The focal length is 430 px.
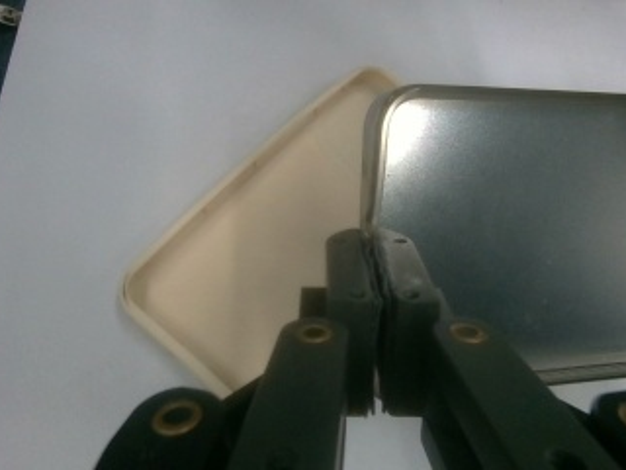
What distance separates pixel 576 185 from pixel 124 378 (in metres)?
0.160

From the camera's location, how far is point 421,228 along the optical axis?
100 mm

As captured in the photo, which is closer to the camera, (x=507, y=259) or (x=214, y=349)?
(x=507, y=259)

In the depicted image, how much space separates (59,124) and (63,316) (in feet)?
0.282

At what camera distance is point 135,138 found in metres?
0.194

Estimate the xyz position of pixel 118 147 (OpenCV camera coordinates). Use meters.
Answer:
(-0.086, -0.039, 0.191)

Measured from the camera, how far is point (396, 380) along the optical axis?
7.6cm

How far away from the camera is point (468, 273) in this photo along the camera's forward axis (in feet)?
0.352

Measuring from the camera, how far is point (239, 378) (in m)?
0.165

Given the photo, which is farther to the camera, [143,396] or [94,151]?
[94,151]

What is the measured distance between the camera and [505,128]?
0.095 m

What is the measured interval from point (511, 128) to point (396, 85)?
140 mm

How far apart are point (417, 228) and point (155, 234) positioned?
0.396 feet

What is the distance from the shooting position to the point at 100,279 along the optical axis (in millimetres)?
170

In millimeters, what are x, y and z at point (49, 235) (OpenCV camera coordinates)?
(-105, 0, 173)

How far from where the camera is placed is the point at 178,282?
174mm

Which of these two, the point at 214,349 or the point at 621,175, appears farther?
the point at 214,349

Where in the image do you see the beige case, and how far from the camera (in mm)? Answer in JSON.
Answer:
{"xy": [247, 265], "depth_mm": 182}
